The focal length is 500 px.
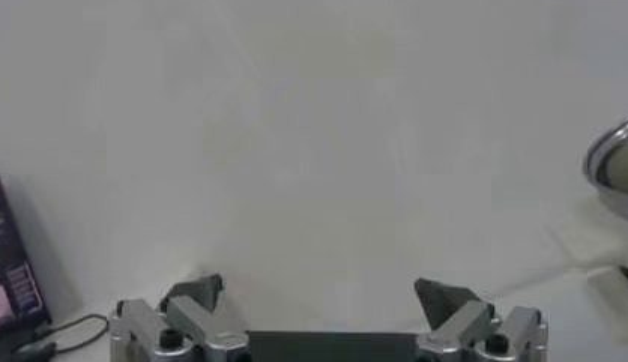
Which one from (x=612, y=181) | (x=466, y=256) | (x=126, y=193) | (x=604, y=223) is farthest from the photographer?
(x=126, y=193)

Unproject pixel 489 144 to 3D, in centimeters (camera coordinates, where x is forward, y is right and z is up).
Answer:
(65.3, 22.9, 4.8)

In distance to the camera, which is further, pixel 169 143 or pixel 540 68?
pixel 169 143

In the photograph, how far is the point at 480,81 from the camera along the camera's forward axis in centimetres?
64.1

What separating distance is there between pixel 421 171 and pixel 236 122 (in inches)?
10.54

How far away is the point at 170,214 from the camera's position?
746mm

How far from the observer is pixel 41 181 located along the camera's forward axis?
30.50 inches

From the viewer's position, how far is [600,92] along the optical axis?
2.029 feet

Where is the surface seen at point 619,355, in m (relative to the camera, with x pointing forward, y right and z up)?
(0.496, 0.301, -0.171)

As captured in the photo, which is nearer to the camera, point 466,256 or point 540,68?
point 540,68

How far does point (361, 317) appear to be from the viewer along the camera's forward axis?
28.49 inches

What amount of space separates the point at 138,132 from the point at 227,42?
19.2cm

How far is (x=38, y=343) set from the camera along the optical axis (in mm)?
668

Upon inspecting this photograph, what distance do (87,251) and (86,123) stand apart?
0.204 meters

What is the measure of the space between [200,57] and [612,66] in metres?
0.539

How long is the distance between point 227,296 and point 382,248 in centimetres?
24.7

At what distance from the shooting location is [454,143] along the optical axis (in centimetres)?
66.0

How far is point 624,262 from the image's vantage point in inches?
12.15

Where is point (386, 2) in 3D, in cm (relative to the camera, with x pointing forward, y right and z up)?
(64.1, 9.5, 23.4)

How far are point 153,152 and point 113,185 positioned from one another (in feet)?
0.289

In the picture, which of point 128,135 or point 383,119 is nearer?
point 383,119

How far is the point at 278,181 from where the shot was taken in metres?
0.709

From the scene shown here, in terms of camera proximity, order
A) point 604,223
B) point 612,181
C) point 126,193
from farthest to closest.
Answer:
point 126,193
point 612,181
point 604,223
